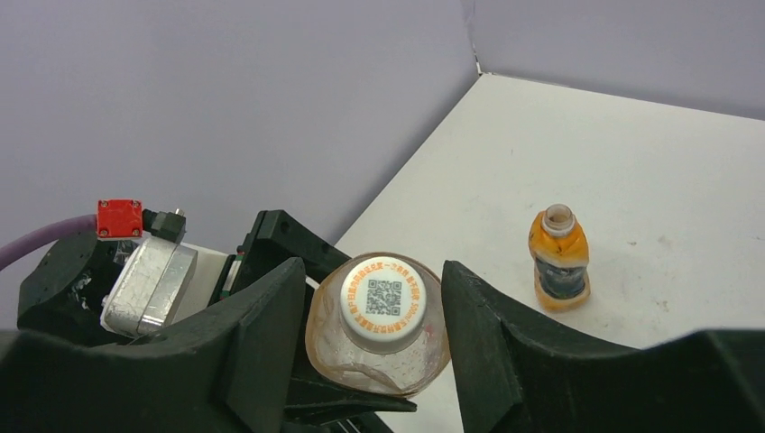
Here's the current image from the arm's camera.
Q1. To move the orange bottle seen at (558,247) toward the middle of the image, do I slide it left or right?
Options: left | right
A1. left

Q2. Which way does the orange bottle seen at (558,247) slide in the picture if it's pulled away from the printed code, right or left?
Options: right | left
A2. right

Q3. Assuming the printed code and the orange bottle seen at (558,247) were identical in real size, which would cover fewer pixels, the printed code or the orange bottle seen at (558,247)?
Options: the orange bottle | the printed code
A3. the orange bottle

